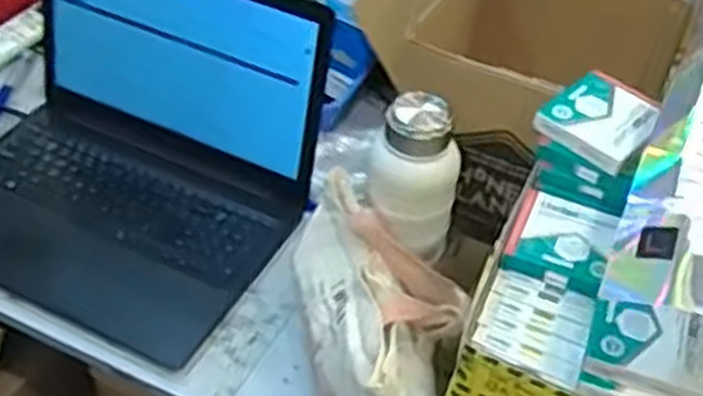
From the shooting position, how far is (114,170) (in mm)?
1099

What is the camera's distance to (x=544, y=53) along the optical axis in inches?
41.78

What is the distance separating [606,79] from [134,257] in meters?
0.541

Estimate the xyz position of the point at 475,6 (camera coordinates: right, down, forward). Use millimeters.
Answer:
(142, -219, 1035)

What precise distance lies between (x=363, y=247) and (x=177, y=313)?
0.267 meters

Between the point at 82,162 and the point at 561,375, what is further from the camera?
the point at 82,162

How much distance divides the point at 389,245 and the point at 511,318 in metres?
0.176

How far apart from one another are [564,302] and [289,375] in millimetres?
337

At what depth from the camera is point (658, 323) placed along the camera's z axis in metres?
0.613

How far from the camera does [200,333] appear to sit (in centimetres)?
96.4

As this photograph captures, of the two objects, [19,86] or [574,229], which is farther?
[19,86]

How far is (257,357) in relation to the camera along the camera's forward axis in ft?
3.023

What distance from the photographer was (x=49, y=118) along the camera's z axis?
115.7 centimetres

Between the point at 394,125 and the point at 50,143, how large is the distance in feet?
1.680

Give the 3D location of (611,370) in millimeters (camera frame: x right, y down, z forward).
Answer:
(171, 113, 594)

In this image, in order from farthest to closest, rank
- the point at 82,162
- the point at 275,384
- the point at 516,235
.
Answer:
1. the point at 82,162
2. the point at 275,384
3. the point at 516,235

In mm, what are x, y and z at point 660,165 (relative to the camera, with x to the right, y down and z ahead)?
(191, -20, 556)

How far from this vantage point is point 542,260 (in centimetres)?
68.7

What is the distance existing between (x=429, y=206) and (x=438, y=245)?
1.94 inches

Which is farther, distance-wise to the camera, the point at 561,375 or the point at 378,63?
the point at 378,63

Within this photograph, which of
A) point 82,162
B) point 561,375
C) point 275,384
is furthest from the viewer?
point 82,162

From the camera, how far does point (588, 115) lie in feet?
2.385

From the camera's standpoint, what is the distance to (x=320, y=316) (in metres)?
0.815
